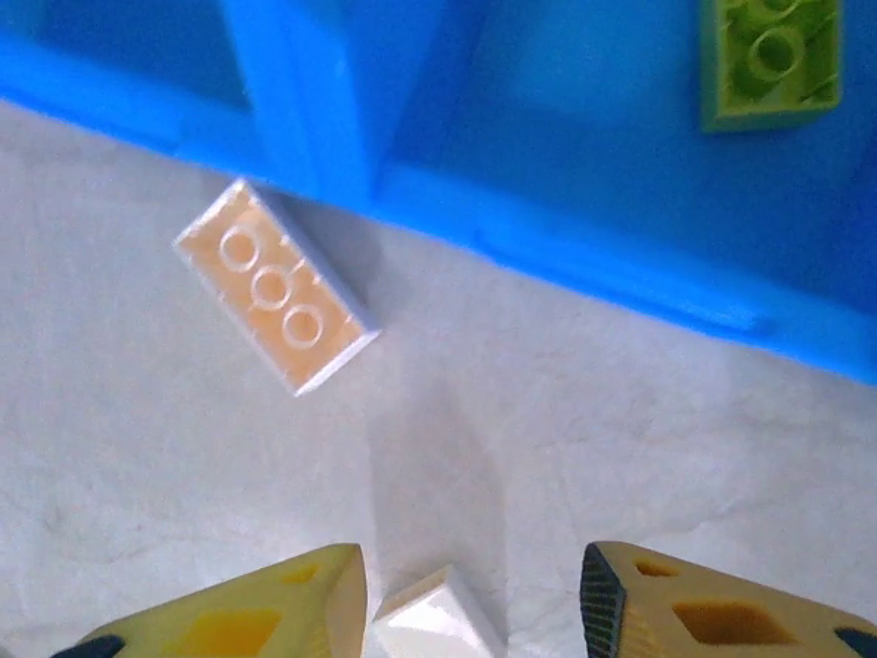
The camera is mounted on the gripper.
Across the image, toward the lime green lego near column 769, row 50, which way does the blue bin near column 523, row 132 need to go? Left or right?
right
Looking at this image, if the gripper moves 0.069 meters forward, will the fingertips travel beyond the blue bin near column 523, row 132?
no
